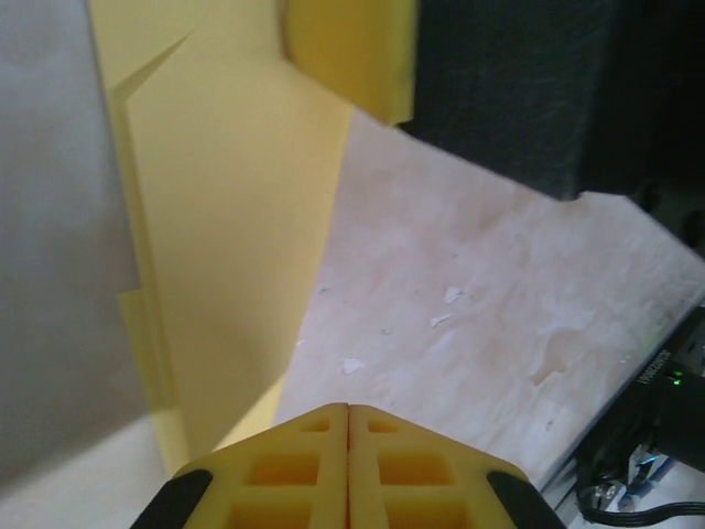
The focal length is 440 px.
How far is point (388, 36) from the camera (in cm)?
7.3
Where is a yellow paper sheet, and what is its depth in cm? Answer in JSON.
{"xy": [228, 140], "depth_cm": 9.8}
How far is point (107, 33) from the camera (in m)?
0.080
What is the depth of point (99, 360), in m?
0.092
